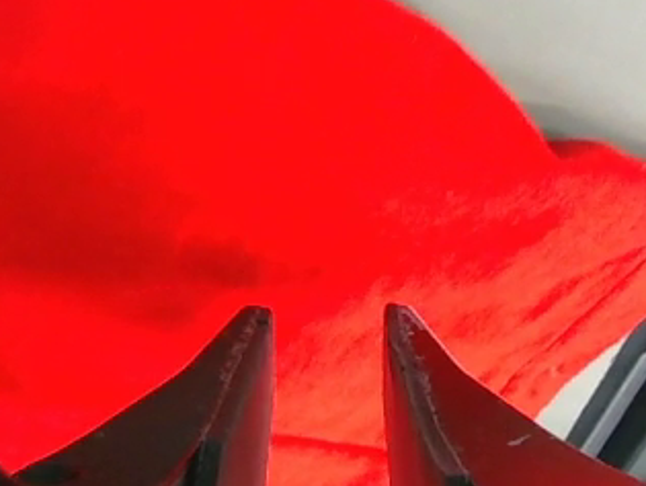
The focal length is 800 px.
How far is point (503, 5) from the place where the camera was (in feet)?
0.49

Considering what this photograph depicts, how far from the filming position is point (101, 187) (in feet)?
0.47

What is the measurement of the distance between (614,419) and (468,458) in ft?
0.73

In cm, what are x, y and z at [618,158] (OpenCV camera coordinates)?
(6.4, -1.8, 17.4)

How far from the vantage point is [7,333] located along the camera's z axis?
0.15 m

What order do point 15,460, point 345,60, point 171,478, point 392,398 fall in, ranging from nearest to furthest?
point 171,478 → point 392,398 → point 345,60 → point 15,460

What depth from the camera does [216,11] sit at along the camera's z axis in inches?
5.09

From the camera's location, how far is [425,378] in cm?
10.6

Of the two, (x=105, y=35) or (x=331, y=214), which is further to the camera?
(x=331, y=214)

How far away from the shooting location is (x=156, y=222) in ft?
0.49

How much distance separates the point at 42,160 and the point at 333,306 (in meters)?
0.07

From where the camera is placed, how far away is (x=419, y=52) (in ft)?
0.48

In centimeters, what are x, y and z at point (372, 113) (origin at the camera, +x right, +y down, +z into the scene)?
(0.9, -2.4, 15.1)

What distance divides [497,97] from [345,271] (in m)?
0.05

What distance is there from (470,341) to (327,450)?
0.151 ft

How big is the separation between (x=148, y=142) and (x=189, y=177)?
0.43 inches

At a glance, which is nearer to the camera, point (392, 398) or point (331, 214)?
point (392, 398)

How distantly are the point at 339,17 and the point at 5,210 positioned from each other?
6.7 cm

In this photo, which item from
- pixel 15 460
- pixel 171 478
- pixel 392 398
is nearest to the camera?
pixel 171 478

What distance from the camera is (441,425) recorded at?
90mm

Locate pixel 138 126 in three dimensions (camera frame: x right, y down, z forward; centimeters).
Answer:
(-3.2, -2.0, 13.7)

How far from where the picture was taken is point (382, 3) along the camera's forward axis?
0.453 feet

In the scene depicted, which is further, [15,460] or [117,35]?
[15,460]
